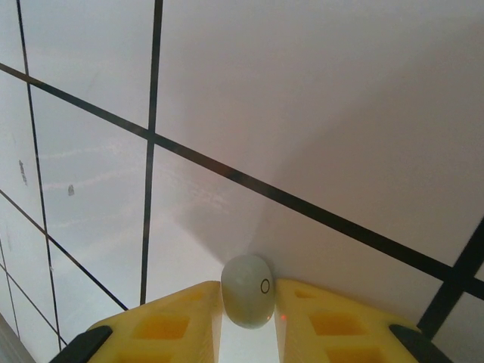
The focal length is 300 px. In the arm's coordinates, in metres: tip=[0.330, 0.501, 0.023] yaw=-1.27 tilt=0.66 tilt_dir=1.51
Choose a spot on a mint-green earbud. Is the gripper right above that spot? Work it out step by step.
Mint-green earbud: pixel (246, 289)
Where the gripper would land: (248, 294)
Gap right in the picture: about 0.001 m
Gap up in the picture: about 0.004 m
Picture right, in the arm's axes = (cos(yaw), sin(yaw)) = (cos(-1.27), sin(-1.27)) = (0.296, -0.955)
Picture up, in the arm's axes = (-sin(yaw), cos(yaw)) = (0.955, 0.296)
Move = gap right * picture right + gap up * picture up = 0.001 * (0.296, -0.955) + 0.004 * (0.955, 0.296) = (0.004, 0.000) m
Target = tip + move = (0.330, 0.501) + (0.004, 0.000) = (0.334, 0.501) m
Length of the move = sqrt(0.004^2 + 0.000^2) = 0.004 m
Lined up (within 0.02 m)? 0.004 < 0.02, so yes
